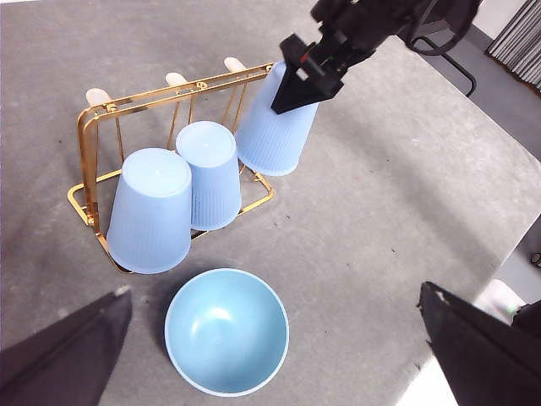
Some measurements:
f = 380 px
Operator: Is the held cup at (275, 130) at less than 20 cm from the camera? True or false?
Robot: False
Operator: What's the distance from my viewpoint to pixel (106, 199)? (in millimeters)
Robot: Roughly 470 mm
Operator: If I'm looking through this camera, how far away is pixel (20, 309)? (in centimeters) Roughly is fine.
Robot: Roughly 37 cm
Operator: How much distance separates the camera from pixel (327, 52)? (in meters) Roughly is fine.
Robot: Roughly 0.34 m
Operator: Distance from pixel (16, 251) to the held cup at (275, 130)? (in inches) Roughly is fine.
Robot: Roughly 12 in
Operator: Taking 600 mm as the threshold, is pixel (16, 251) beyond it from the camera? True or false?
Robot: False
